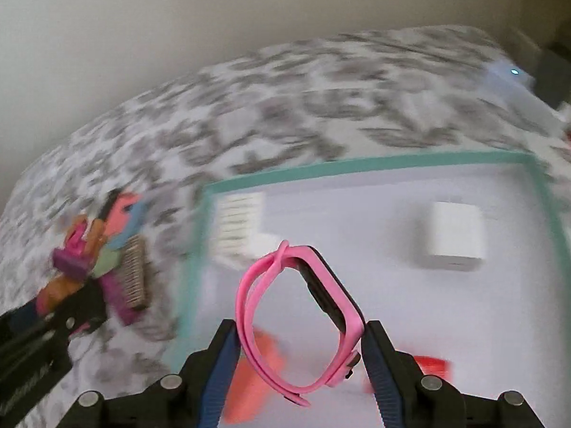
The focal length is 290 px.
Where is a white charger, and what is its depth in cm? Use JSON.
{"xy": [454, 226], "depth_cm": 18.1}
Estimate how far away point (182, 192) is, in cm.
30.3
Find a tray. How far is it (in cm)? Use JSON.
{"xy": [507, 325], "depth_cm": 16.6}
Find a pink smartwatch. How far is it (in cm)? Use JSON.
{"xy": [325, 288], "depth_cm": 11.6}
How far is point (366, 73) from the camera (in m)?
0.313
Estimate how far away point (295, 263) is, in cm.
12.7
